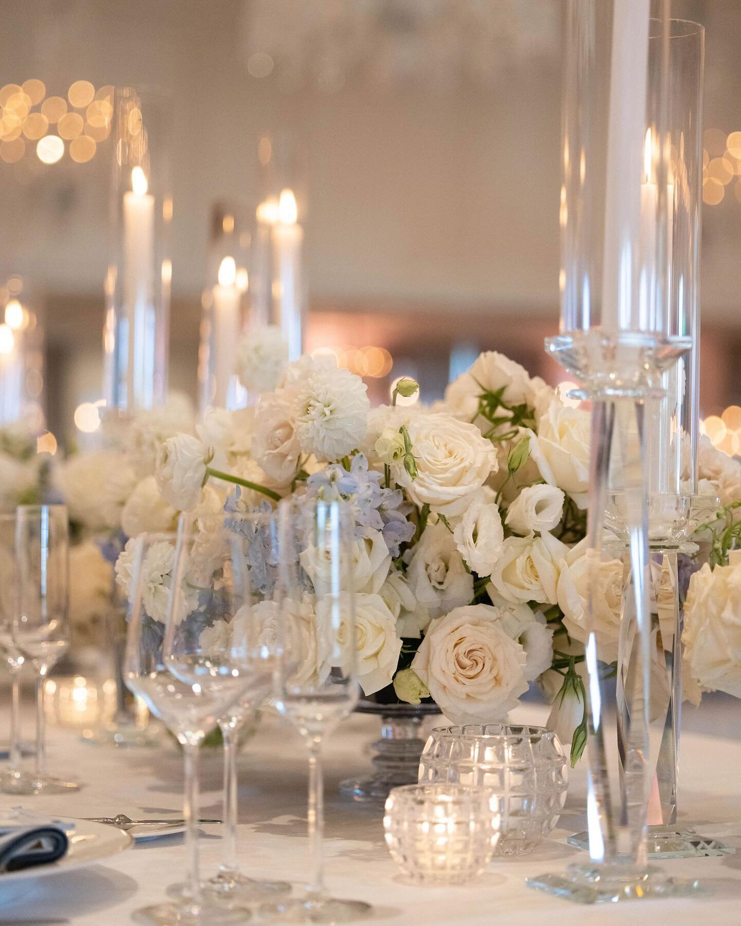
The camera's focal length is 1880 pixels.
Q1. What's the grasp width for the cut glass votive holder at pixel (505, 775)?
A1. 9.7 cm

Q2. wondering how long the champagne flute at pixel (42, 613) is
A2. 22.3 cm

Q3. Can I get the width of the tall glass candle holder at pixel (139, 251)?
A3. 5.4 cm

